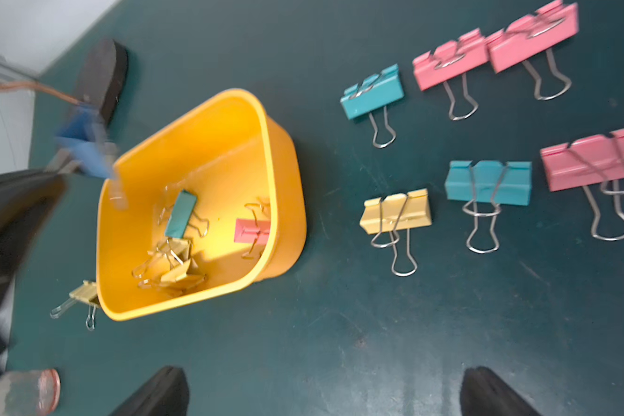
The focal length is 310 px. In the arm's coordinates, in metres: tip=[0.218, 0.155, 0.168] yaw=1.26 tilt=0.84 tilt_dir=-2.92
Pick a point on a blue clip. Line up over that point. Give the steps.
Blue clip: at (515, 187)
Going straight down, the gripper lands at: (425, 330)
Offset right in the picture ≈ 0.065 m
Offset up in the picture ≈ 0.087 m
Picture right, in the arm's axes = (cos(yaw), sin(yaw)) = (cos(1.26), sin(1.26)) = (0.306, 0.952)
Picture up, in the arm's axes = (-sin(yaw), cos(yaw)) = (-0.952, 0.306)
Move = offset right * picture right + offset up * picture up = 0.065 * (0.306, 0.952) + 0.087 * (-0.952, 0.306) = (-0.063, 0.089) m
Goal = tip + move = (0.218, 0.155) + (-0.063, 0.089) = (0.155, 0.244) m
Length of the move = sqrt((-0.063)^2 + 0.089^2) = 0.109 m
Lined up before moving (within 0.02 m)? 0.109 >= 0.02, so no
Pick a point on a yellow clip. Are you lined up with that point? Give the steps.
Yellow clip: at (415, 215)
Going straight down, the gripper lands at: (425, 330)
Offset right in the picture ≈ 0.003 m
Offset up in the picture ≈ 0.076 m
Picture right, in the arm's axes = (cos(yaw), sin(yaw)) = (cos(1.26), sin(1.26)) = (0.306, 0.952)
Picture up, in the arm's axes = (-sin(yaw), cos(yaw)) = (-0.952, 0.306)
Move = offset right * picture right + offset up * picture up = 0.003 * (0.306, 0.952) + 0.076 * (-0.952, 0.306) = (-0.071, 0.026) m
Goal = tip + move = (0.218, 0.155) + (-0.071, 0.026) = (0.147, 0.181) m
Length of the move = sqrt((-0.071)^2 + 0.026^2) = 0.076 m
Lined up (within 0.02 m)? 0.076 >= 0.02, so no
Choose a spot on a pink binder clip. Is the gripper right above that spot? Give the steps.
Pink binder clip: at (459, 57)
Going straight down, the gripper lands at: (425, 330)
Offset right in the picture ≈ 0.041 m
Offset up in the picture ≈ 0.186 m
Picture right, in the arm's axes = (cos(yaw), sin(yaw)) = (cos(1.26), sin(1.26)) = (0.306, 0.952)
Picture up, in the arm's axes = (-sin(yaw), cos(yaw)) = (-0.952, 0.306)
Move = offset right * picture right + offset up * picture up = 0.041 * (0.306, 0.952) + 0.186 * (-0.952, 0.306) = (-0.165, 0.096) m
Goal = tip + move = (0.218, 0.155) + (-0.165, 0.096) = (0.053, 0.251) m
Length of the move = sqrt((-0.165)^2 + 0.096^2) = 0.191 m
Lined up (within 0.02 m)? 0.191 >= 0.02, so no
